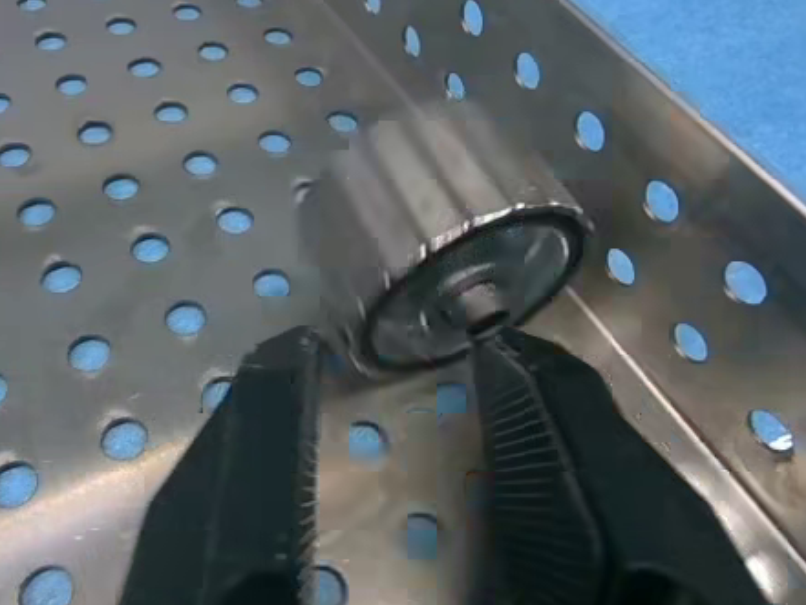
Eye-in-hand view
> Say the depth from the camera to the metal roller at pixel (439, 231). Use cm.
8.7
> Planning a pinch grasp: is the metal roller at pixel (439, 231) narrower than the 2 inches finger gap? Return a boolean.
True
